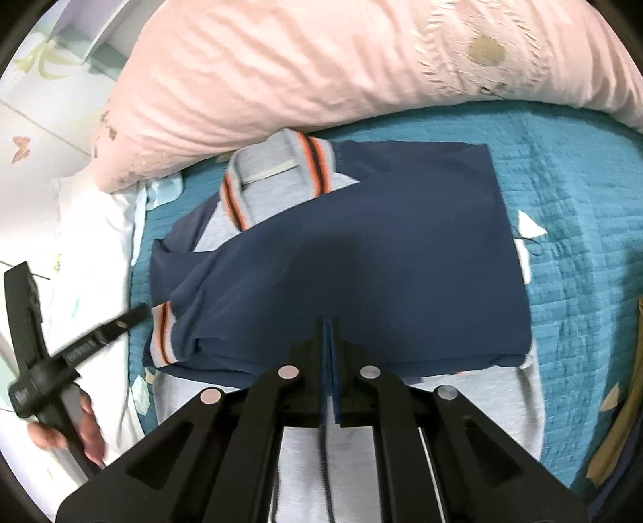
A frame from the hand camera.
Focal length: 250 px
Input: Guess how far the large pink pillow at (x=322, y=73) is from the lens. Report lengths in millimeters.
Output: Its depth is about 165 millimeters.
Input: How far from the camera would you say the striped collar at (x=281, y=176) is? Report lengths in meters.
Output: Looks like 0.263 meters.
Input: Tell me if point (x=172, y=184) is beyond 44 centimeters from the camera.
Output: no
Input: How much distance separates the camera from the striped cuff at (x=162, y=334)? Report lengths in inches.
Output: 9.9 inches, roughly.
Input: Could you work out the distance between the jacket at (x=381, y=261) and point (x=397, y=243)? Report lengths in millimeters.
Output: ~20 millimeters
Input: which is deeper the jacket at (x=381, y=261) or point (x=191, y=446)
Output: The jacket at (x=381, y=261) is farther.
